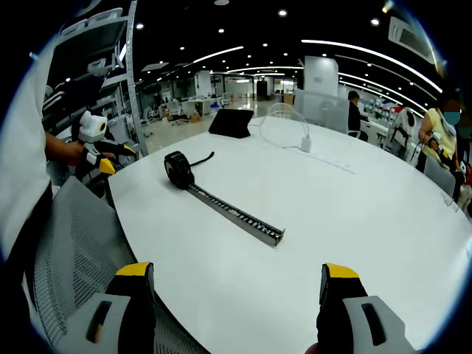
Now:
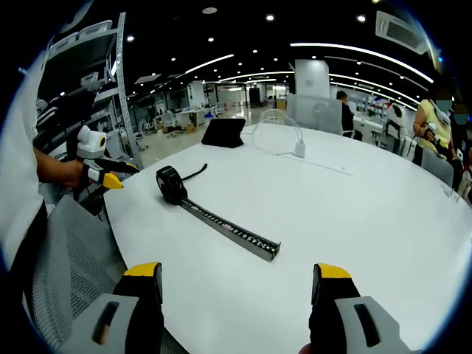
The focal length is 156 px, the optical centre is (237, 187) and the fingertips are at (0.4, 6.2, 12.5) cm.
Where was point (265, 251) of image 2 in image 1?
[270, 237]
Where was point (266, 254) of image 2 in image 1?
[270, 240]
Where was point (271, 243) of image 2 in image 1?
[276, 230]
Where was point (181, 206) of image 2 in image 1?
[188, 191]
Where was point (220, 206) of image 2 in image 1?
[226, 192]
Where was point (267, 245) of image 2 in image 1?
[271, 231]
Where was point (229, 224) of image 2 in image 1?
[235, 210]
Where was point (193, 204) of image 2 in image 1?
[200, 189]
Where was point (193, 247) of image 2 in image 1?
[199, 231]
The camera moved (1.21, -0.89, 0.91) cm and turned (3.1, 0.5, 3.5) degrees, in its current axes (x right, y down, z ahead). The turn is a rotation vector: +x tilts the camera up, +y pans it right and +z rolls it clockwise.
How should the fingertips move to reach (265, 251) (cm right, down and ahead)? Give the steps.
Match in image 1: (270, 237)
Lens distortion: small
With the camera's turn undone = (270, 237) rotated by (-3.1, -0.5, -3.5) degrees = (272, 244)
Parallax in x = 272 - 265 = 7 px, too small to triangulate
Depth ≈ 22.2 cm
Right of the camera ≈ 4.3 cm
Down from the camera ≈ 9.8 cm
From the fingertips = (right, down, depth) - fingertips = (4.3, 9.8, 22.2) - (0.4, 6.2, 12.5) = (3.9, 3.6, 9.7) cm
Is that point where the fingertips would close? no
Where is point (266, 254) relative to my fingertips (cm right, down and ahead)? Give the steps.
Match in image 1: (270, 240)
Lens distortion: small
With the camera's turn undone = (270, 240) rotated by (-3.1, -0.5, -3.5) degrees = (273, 247)
Parallax in x = 273 - 266 = 7 px, too small to triangulate
Depth ≈ 22.2 cm
Right of the camera ≈ 4.4 cm
Down from the camera ≈ 10.3 cm
From the fingertips = (right, down, depth) - fingertips = (4.4, 10.3, 22.2) - (0.4, 6.2, 12.5) = (4.0, 4.1, 9.7) cm
Is that point where the fingertips would close? no
